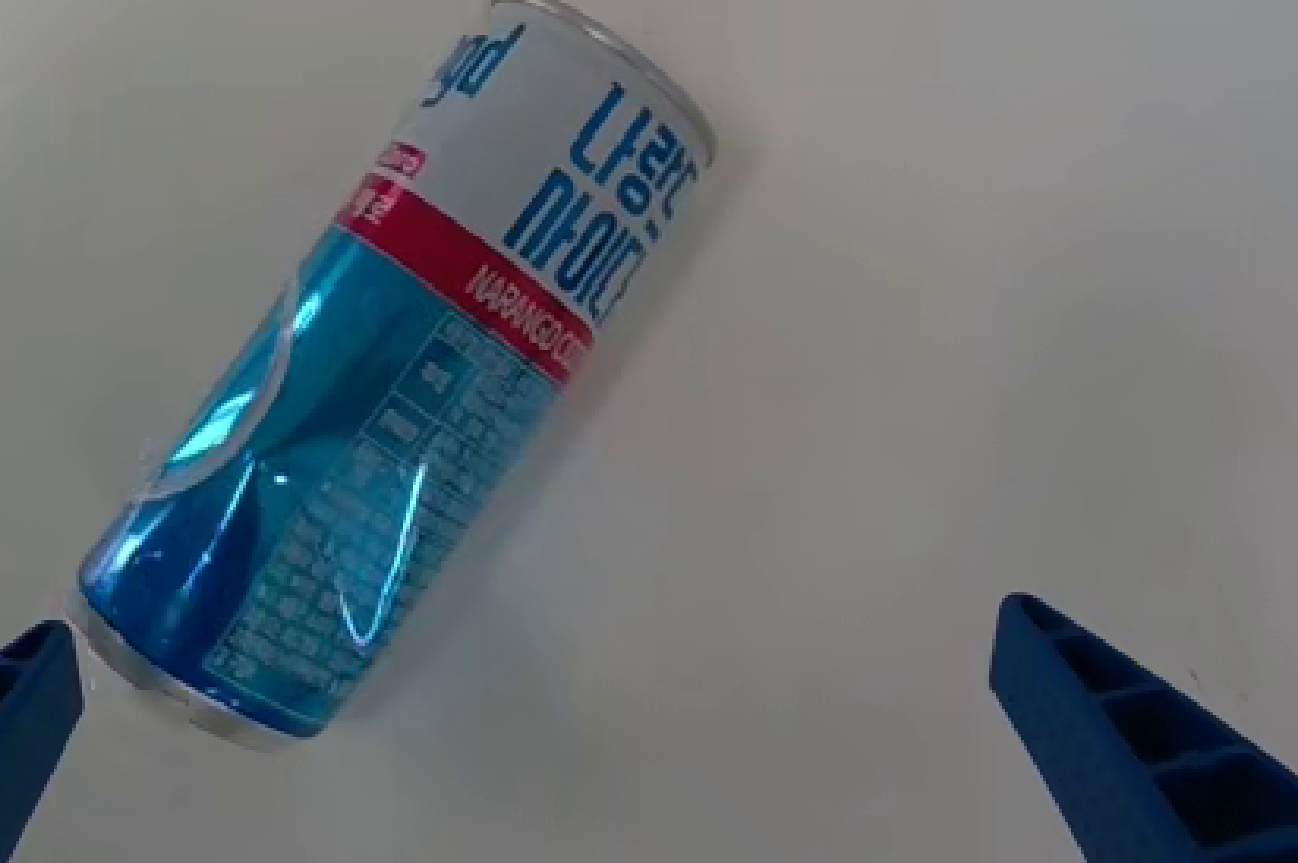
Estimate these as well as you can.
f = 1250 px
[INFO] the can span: 5.1 inches.
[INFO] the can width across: 1.9 inches.
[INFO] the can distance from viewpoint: 8.0 inches.
